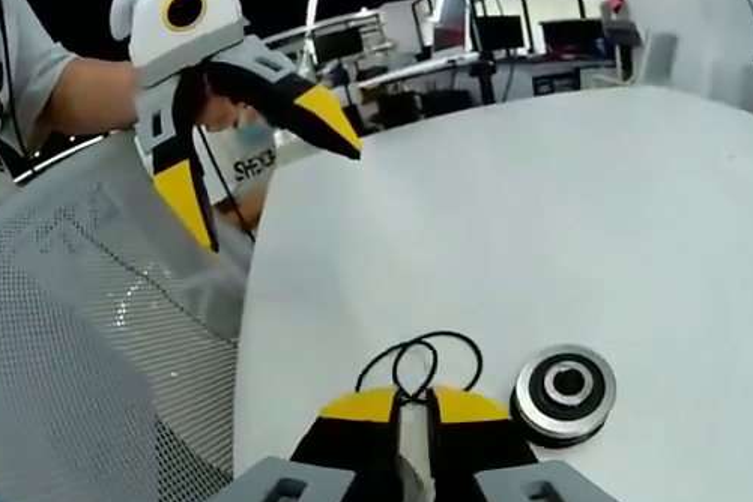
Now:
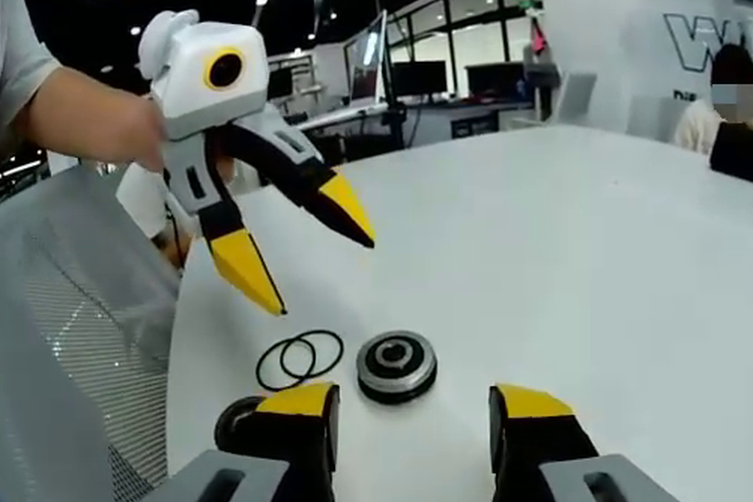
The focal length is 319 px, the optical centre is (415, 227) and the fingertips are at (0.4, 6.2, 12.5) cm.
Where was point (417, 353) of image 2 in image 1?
[597, 385]
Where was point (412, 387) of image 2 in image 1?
[586, 431]
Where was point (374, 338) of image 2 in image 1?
[543, 357]
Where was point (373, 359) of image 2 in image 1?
[540, 388]
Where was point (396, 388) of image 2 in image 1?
[566, 433]
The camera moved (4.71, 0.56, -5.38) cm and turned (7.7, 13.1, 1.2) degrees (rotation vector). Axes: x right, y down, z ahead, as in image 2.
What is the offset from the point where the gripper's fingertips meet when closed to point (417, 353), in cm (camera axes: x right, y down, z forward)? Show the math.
Same point in image 1: (597, 385)
Lens distortion: too large to triangulate
Estimated depth ≈ 15.8 cm
Right of the camera ≈ 0.1 cm
Down from the camera ≈ 6.7 cm
From the fingertips = (right, down, depth) - fingertips = (0.1, 6.7, 15.8) - (0.4, 6.2, 12.5) = (-0.3, 0.5, 3.3) cm
If I closed now, would that point be between the fingertips? no
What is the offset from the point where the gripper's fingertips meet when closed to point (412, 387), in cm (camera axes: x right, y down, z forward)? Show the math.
Same point in image 1: (586, 431)
Lens distortion: too large to triangulate
Estimated depth ≈ 14.1 cm
Right of the camera ≈ -0.1 cm
Down from the camera ≈ 7.8 cm
From the fingertips = (right, down, depth) - fingertips = (-0.1, 7.8, 14.1) - (0.4, 6.2, 12.5) = (-0.5, 1.6, 1.6) cm
If I closed now, would that point be between the fingertips? no
